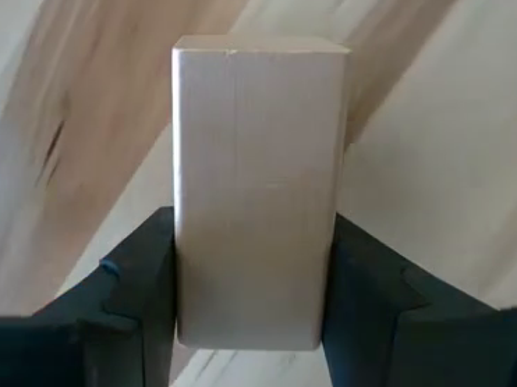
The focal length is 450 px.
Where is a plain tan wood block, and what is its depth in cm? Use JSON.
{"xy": [259, 88], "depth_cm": 7.6}
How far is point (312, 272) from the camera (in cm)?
8.5
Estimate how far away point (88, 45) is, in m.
0.118
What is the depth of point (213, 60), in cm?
7.5
